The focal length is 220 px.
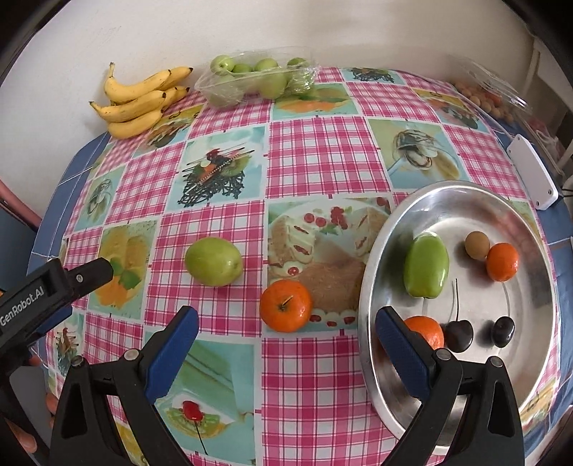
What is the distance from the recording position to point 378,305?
139 millimetres

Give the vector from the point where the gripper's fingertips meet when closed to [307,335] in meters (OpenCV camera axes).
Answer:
(0.015, 0.030, 0.026)

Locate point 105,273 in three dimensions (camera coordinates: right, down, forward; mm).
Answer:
(-126, 19, 115)

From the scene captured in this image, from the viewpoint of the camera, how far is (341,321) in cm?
15.5

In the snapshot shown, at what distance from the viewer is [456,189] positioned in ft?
0.484

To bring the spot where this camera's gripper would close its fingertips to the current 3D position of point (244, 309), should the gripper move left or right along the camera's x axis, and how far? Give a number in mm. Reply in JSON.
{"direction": "left", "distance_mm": 34}

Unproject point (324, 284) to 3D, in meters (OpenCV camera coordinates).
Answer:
(0.031, 0.030, 0.168)

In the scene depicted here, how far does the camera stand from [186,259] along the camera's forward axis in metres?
0.164

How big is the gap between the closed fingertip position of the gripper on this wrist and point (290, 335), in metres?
0.041

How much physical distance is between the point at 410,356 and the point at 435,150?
24.8cm

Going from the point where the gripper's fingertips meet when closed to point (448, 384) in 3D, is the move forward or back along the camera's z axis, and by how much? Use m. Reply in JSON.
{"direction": "back", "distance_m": 0.083}

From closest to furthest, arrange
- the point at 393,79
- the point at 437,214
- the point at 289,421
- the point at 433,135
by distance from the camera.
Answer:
the point at 289,421 < the point at 437,214 < the point at 433,135 < the point at 393,79

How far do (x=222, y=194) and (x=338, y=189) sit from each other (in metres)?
0.117

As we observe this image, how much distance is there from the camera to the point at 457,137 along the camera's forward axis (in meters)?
0.207

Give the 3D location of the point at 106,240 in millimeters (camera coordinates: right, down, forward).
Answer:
(-245, -8, 227)

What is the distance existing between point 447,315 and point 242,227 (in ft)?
0.647

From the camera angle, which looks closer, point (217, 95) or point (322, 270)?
point (322, 270)

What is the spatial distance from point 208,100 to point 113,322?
0.330m

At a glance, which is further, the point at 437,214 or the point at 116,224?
the point at 116,224

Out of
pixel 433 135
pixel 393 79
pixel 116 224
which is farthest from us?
pixel 393 79

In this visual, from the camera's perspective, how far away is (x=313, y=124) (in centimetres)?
24.0

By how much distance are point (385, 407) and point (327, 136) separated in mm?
262

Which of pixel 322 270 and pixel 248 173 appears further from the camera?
pixel 248 173

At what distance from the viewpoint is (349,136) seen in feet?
0.739

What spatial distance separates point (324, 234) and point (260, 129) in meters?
0.166

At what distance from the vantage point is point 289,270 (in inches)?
6.96

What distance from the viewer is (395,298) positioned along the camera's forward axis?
0.151 m
